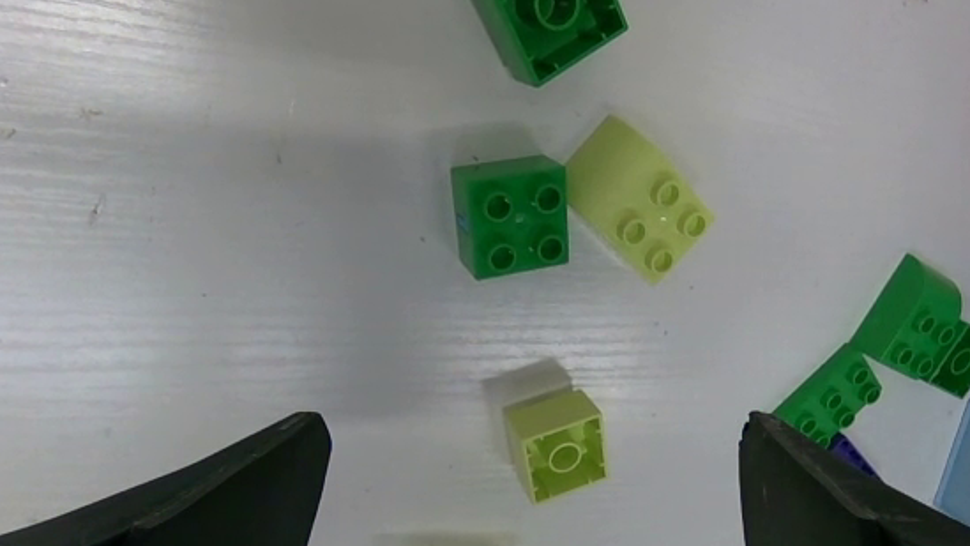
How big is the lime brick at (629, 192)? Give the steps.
True size ~ 5.0 cm
Edge pixels: (582, 145), (687, 250)
Size in pixels = sqrt((687 - 582)**2 + (250 - 145)**2) = 148 px
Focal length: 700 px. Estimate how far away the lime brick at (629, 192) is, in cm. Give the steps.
Depth = focal length * true size / size in pixels = 700 * 5.0 / 148 = 23.6 cm
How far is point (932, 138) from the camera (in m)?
0.28
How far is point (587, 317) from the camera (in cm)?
25.9
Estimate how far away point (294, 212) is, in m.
0.20
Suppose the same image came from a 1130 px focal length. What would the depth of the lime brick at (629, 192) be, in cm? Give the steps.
Depth = focal length * true size / size in pixels = 1130 * 5.0 / 148 = 38.2 cm
